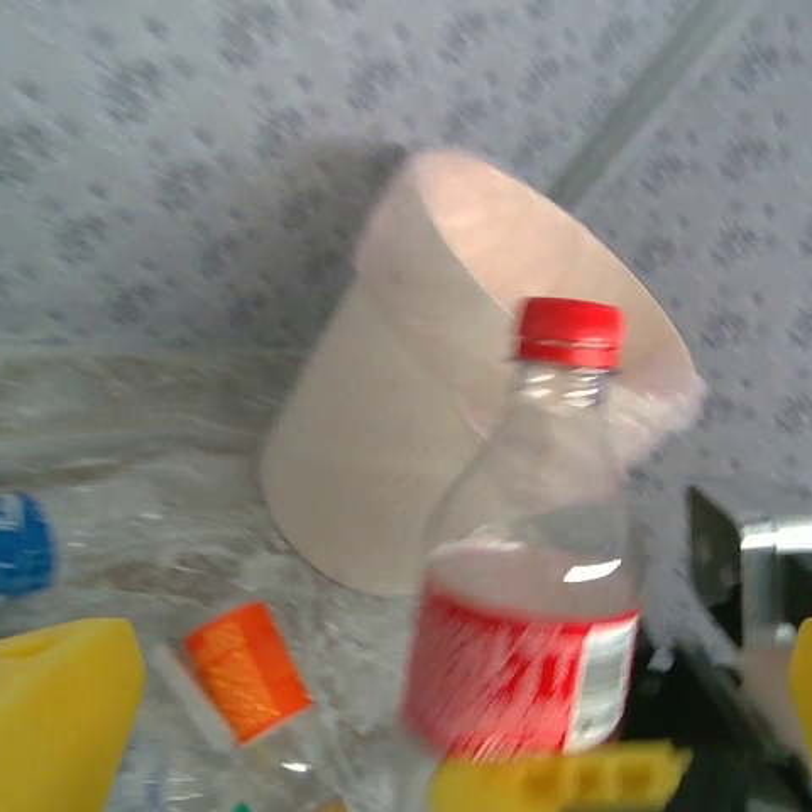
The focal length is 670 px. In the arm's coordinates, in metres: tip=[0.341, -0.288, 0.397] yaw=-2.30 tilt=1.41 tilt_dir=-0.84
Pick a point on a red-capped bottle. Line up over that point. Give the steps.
Red-capped bottle: pixel (532, 604)
Spot straight below the gripper: below the picture
Error right in the picture ~ 0.047 m
Error up in the picture ~ 0.053 m
Picture right, in the arm's axes = (cos(yaw), sin(yaw)) = (cos(-2.30), sin(-2.30)) = (-0.666, -0.746)
Picture up, in the arm's axes = (-sin(yaw), cos(yaw)) = (0.746, -0.666)
Move = error right * picture right + error up * picture up = 0.047 * (-0.666, -0.746) + 0.053 * (0.746, -0.666) = (0.008, -0.070) m
New position = tip + move = (0.341, -0.288) + (0.008, -0.070) = (0.349, -0.358) m
Distance to move = sqrt(0.008**2 + (-0.070)**2) = 0.070 m
Lined up before moving (within 0.02 m)? 0.070 >= 0.02, so no
